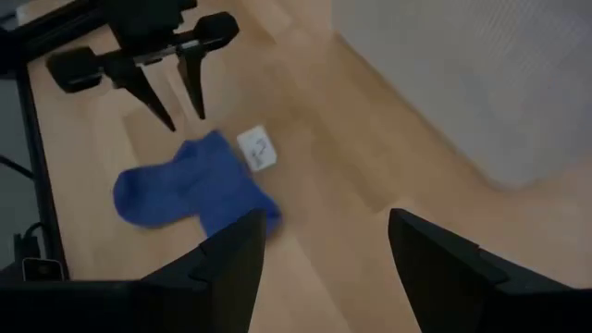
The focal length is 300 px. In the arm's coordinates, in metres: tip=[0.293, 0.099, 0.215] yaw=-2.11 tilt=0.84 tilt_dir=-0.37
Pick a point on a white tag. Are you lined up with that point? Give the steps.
White tag: pixel (255, 144)
Where the gripper would land if lowered vertically: (345, 282)
Gap right in the picture ≈ -0.104 m
Gap up in the picture ≈ 0.168 m
Picture right, in the arm's axes = (cos(yaw), sin(yaw)) = (cos(-2.11), sin(-2.11)) = (-0.513, -0.858)
Picture up, in the arm's axes = (-sin(yaw), cos(yaw)) = (0.858, -0.513)
Move = gap right × picture right + gap up × picture up = -0.104 × (-0.513, -0.858) + 0.168 × (0.858, -0.513) = (0.197, 0.003) m
Target = tip + move = (0.293, 0.099) + (0.197, 0.003) = (0.490, 0.102) m
Distance to move = √(0.197² + 0.003²) = 0.197 m
Lined up (within 0.02 m)? 0.197 ≥ 0.02, so no
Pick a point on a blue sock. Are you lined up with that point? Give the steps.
Blue sock: pixel (200, 185)
Where the gripper would land if lowered vertically: (345, 282)
Gap right in the picture ≈ -0.160 m
Gap up in the picture ≈ 0.104 m
Picture right, in the arm's axes = (cos(yaw), sin(yaw)) = (cos(-2.11), sin(-2.11)) = (-0.513, -0.858)
Picture up, in the arm's axes = (-sin(yaw), cos(yaw)) = (0.858, -0.513)
Move = gap right × picture right + gap up × picture up = -0.160 × (-0.513, -0.858) + 0.104 × (0.858, -0.513) = (0.171, 0.084) m
Target = tip + move = (0.293, 0.099) + (0.171, 0.084) = (0.464, 0.183) m
Distance to move = √(0.171² + 0.084²) = 0.191 m
Lined up (within 0.02 m)? 0.191 ≥ 0.02, so no
